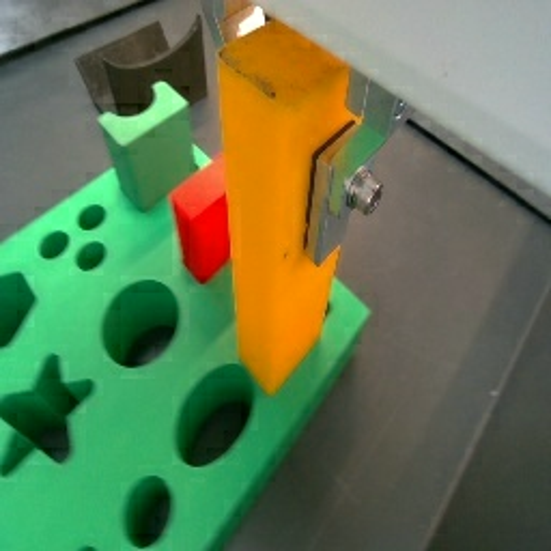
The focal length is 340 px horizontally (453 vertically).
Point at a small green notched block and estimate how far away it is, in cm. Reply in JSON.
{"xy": [149, 149], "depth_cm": 25.3}
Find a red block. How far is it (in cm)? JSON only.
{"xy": [199, 205], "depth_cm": 21.1}
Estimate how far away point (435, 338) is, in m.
0.290
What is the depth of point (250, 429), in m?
0.201
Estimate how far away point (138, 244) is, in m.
0.261
